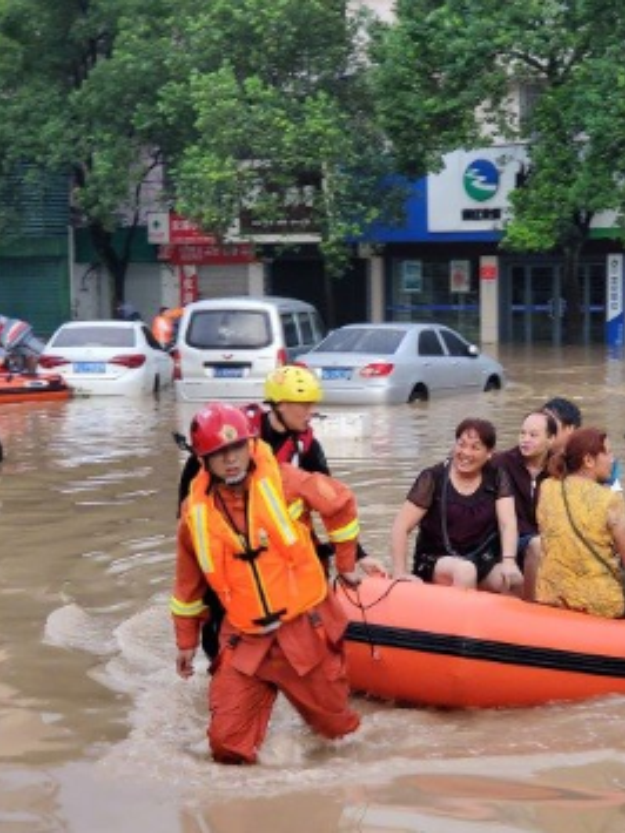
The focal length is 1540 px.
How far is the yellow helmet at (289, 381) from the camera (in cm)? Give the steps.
Opposite edges: (264, 385), (321, 386)
Physical size ≈ 28.1 cm
Size in pixels = √((321 - 264)² + (386 - 385)²) = 57 px
Depth = focal length · physical size / size in pixels = 1540 · 28.1 / 57 = 759.2 cm
